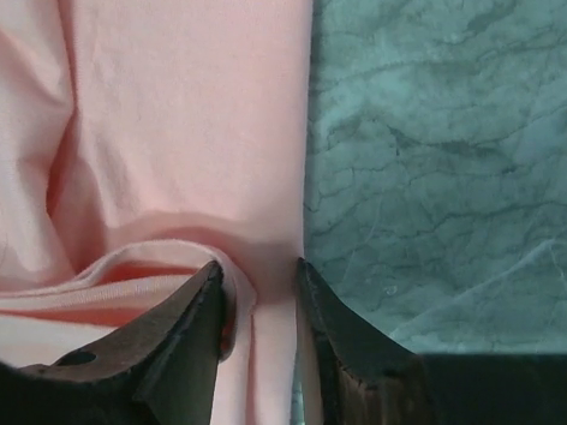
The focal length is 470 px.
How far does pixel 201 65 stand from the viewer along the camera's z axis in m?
0.13

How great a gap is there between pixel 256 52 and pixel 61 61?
5.7 cm

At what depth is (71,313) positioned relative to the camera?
15.4 cm

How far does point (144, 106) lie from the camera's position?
5.32 inches

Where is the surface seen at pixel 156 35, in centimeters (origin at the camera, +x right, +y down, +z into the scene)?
(-3.4, -4.8, 12.7)

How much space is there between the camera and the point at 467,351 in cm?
14.7

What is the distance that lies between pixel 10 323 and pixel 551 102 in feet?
0.59

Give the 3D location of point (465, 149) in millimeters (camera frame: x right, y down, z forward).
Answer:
(48, -17, 125)

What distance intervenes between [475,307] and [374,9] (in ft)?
0.29

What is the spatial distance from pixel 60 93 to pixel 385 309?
0.12 m

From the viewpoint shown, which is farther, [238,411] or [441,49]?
[238,411]

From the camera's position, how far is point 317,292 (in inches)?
4.54

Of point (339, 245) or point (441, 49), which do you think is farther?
point (339, 245)

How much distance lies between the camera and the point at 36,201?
0.471 feet

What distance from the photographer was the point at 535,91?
11.6 cm

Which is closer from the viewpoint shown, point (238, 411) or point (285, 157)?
point (285, 157)

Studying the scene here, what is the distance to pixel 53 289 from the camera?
15.0 cm

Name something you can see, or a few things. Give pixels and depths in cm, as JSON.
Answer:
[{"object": "pink t-shirt", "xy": [159, 76], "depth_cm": 13.1}]
